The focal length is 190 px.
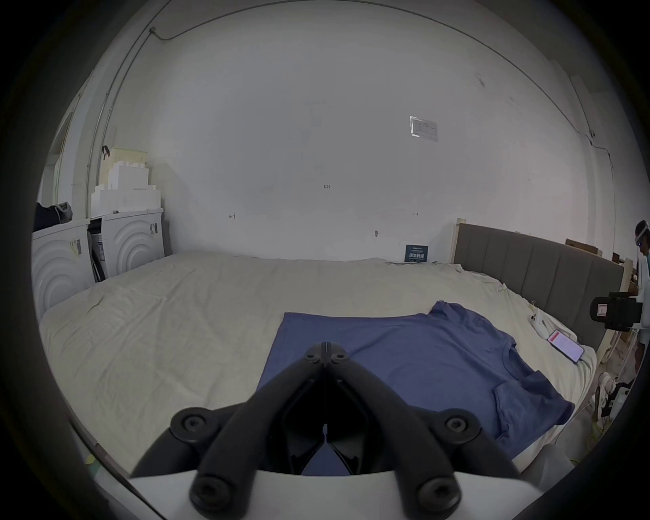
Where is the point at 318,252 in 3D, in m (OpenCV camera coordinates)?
(-0.046, -0.052, 1.249)

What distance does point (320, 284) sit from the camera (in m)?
0.765

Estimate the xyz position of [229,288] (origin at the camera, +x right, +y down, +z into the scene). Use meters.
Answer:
(-0.364, 0.104, 0.660)

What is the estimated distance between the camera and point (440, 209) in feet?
3.835

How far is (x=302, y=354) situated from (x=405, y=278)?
0.666 m

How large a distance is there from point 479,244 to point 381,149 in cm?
84.3

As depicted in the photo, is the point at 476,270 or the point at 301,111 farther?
the point at 301,111

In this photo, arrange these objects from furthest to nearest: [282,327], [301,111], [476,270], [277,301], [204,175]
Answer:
1. [204,175]
2. [301,111]
3. [476,270]
4. [277,301]
5. [282,327]

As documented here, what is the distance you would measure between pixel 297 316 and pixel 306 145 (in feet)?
3.453

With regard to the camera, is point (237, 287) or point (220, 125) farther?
point (220, 125)

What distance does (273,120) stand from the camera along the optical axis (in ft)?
3.367

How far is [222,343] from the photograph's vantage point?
0.375 meters

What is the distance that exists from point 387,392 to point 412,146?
1.415 meters

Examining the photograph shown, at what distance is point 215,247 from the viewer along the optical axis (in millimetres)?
1247

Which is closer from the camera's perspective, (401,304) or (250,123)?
(401,304)

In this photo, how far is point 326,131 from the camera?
105.2cm

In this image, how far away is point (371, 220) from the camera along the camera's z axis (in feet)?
3.929

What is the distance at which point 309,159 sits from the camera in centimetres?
110.3

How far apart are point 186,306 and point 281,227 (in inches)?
32.24

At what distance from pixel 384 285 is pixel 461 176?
3.592 feet

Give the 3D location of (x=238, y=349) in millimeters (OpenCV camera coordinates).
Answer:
(-193, 197, 367)

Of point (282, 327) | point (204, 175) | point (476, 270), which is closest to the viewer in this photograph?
point (282, 327)

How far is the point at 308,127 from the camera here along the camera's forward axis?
1.045 m
